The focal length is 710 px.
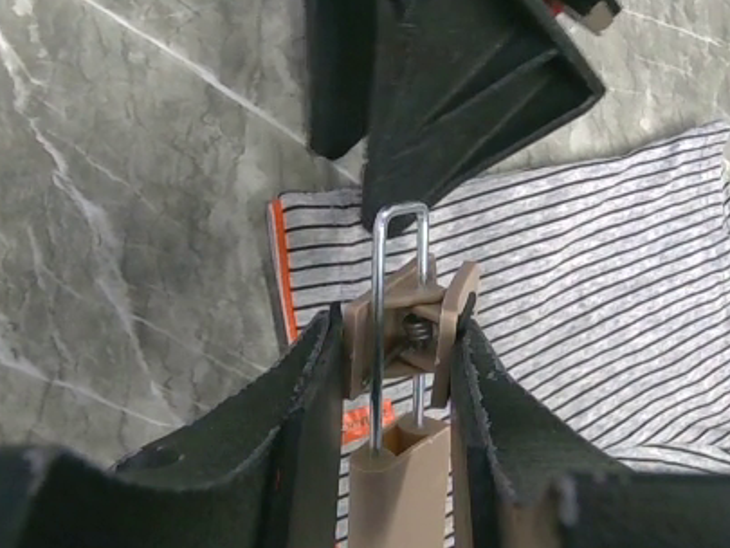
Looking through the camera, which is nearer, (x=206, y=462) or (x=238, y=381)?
(x=206, y=462)

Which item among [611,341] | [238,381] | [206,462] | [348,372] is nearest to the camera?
[206,462]

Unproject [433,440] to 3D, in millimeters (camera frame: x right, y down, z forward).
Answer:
(15, 36, 155)

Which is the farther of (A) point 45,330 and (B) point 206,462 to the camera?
(A) point 45,330

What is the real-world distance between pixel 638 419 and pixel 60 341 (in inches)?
8.91

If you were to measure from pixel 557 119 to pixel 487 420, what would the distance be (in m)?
0.13

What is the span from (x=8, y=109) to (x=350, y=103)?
103 mm

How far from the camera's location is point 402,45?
0.559ft

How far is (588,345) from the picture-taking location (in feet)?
0.95

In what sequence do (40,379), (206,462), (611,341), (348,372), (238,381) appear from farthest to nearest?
(611,341), (238,381), (40,379), (348,372), (206,462)

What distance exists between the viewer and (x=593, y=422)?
11.23 inches

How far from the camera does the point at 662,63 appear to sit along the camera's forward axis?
13.08 inches

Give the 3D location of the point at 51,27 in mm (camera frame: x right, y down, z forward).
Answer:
(-96, -76, 223)

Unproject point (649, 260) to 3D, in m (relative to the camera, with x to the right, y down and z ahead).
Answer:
(0.129, -0.006, 0.309)

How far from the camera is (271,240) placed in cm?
24.3

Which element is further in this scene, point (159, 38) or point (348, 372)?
point (159, 38)

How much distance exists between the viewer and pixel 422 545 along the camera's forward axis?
155mm

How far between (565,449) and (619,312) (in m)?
0.23

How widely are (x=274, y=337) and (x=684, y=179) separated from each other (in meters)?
0.21

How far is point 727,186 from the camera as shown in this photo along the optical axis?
33.5cm

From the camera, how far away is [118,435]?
21.8cm

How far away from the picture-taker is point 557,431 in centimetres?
8.6

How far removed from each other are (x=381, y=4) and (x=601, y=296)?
0.17 m
